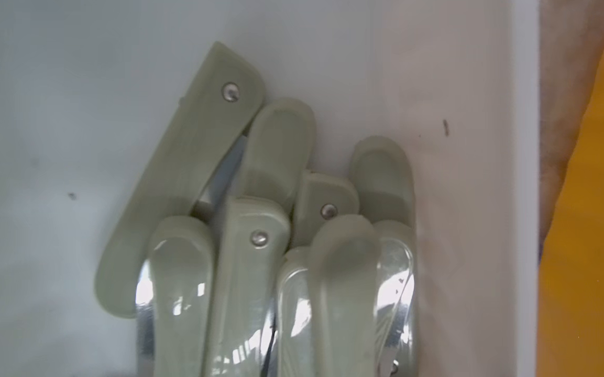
Taking depth into account, the surface at column 215, row 31 and the surface at column 193, row 32 are 0.7 cm apart.
For the surface at column 176, row 233 versus the surface at column 66, row 375, the deeper object is the surface at column 66, row 375.
The distance from the camera to the surface at column 215, row 31 is 12.5 cm.
The surface at column 146, row 322 has a depth from the camera of 13.5 cm.
The distance from the camera to the surface at column 120, row 220 is 13.3 cm.
The estimated depth of the surface at column 550, row 128 from the camera is 12.6 cm.
From the viewpoint of this photo, the surface at column 193, row 32 is 12.6 cm away.
